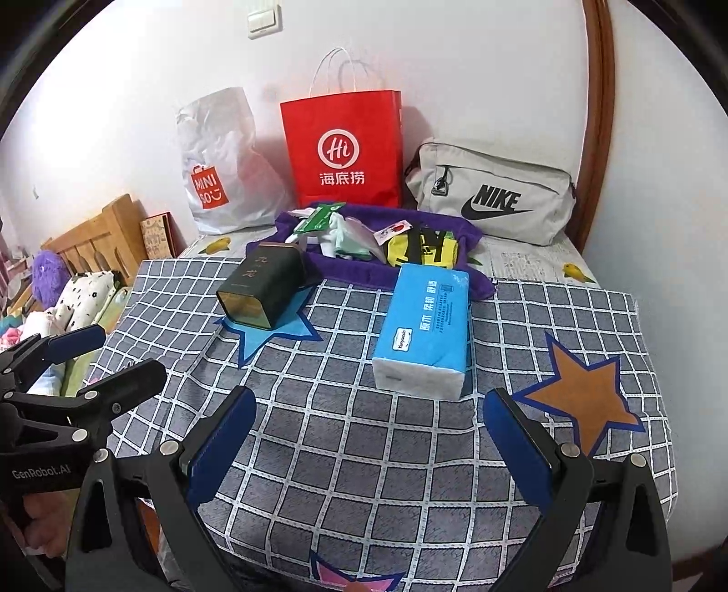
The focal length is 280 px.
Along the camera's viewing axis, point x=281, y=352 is 33.2 cm out.
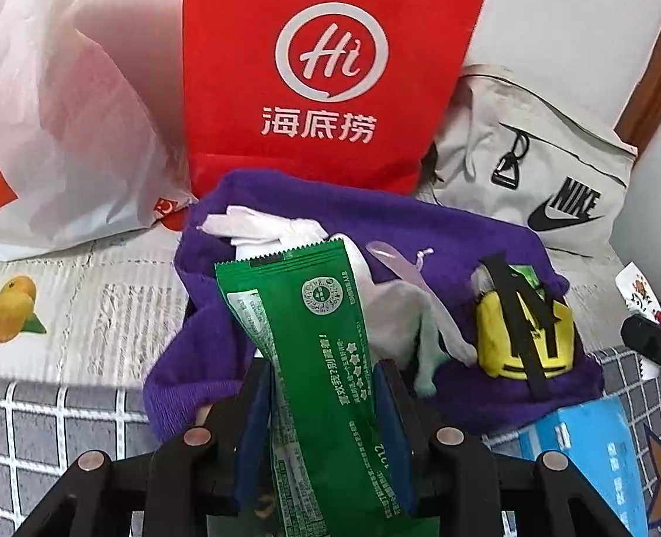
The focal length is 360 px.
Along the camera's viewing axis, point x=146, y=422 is 18.3 cm out.
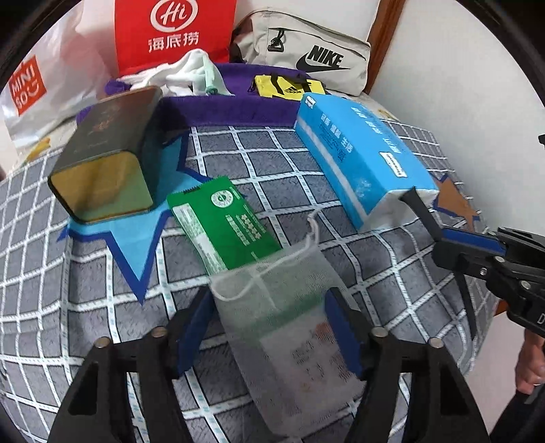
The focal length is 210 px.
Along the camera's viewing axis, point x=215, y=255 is 13.2 cm out.
